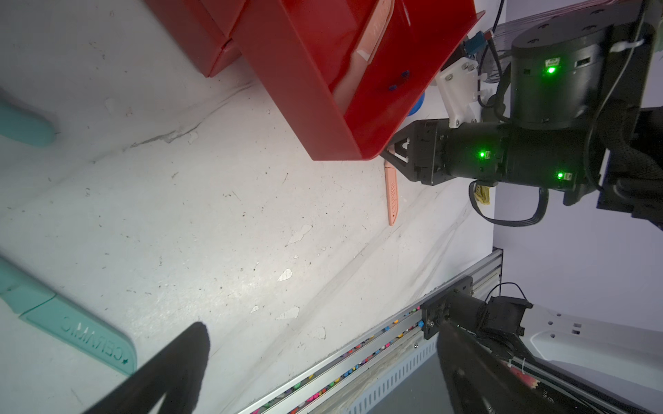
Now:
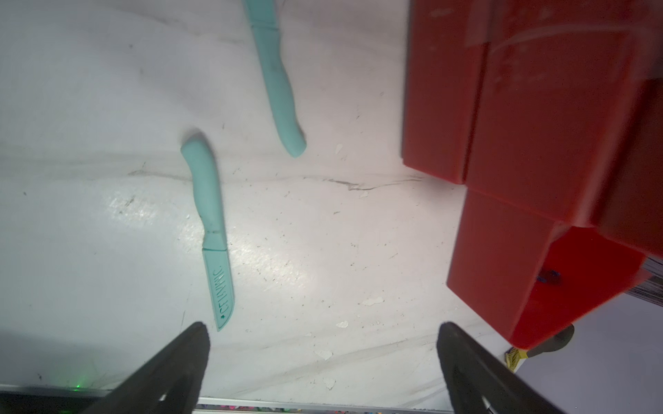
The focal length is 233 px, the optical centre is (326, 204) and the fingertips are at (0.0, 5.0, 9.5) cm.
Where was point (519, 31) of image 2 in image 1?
out of view
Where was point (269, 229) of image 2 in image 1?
[102, 241]
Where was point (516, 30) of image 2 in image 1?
out of view
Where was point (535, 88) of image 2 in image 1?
out of view
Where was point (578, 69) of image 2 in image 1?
out of view
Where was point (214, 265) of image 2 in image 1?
[56, 321]
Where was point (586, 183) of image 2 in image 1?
out of view
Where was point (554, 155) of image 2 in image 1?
out of view
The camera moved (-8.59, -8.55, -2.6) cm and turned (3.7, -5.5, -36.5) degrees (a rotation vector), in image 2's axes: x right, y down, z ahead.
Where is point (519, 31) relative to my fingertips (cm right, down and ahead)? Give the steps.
Match in image 1: out of view, so can't triangulate
Estimated depth ≈ 12.5 cm
Right of the camera ≈ 10.4 cm
Down from the camera ≈ -8.7 cm
Offset = (right, down, depth) - fingertips = (10.4, -8.7, 12.5) - (0.0, 5.0, 9.5) = (10.4, -13.7, 3.0) cm
If I closed now, would that point be between the fingertips? no
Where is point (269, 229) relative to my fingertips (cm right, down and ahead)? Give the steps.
Match in image 1: (102, 241)
Lens distortion: small
With the camera's turn undone = (102, 241) rotated by (-3.7, 5.5, 36.5) degrees = (157, 129)
Shift in x = 157 - 269 = -112 px
Pixels from centre = 157 - 326 = -169 px
Depth = (focal length · move right - pixels from centre · move ahead) / shift = (233 · (-8.59) - (-169) · (-2.6)) / (-112) = (-2001.47 - 439.4) / (-112) = -2440.87 / (-112) = 21.8 cm
Right of the camera = (x - centre x) · depth / focal length = (269 - 326) · 21.8 / 233 = -5.3 cm
Down from the camera = (y - centre y) · depth / focal length = (229 - 204) · 21.8 / 233 = 2.3 cm
Offset = (right, down, depth) - fingertips = (-5.3, 2.3, 21.8) - (0.0, 5.0, 9.5) = (-5.3, -2.7, 12.3) cm
If I closed now, would that point be between the fingertips? no
